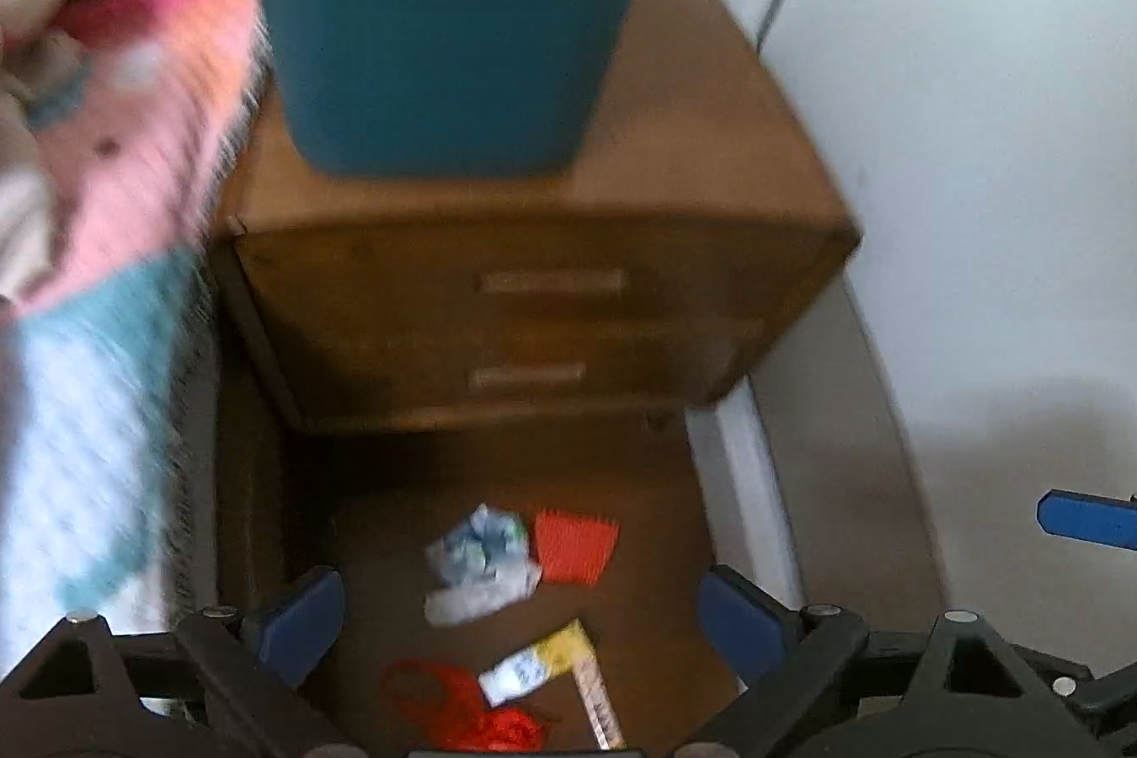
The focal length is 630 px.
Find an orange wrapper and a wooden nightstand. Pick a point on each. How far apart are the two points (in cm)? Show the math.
Orange wrapper: pixel (575, 547), depth ≈ 81.4 cm
Wooden nightstand: pixel (528, 301), depth ≈ 51.1 cm
Offset across the image ≈ 27.0 cm
Depth offset = 81.4 - 51.1 = 30.3 cm
Straight-line distance = √(offset across the image² + depth offset²) = √(27.0² + 30.3²) = 40.6 cm
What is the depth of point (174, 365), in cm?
34.8
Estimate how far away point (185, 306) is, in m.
0.364
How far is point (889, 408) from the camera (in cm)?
53.9
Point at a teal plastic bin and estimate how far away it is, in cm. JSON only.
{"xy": [443, 5], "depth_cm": 25.5}
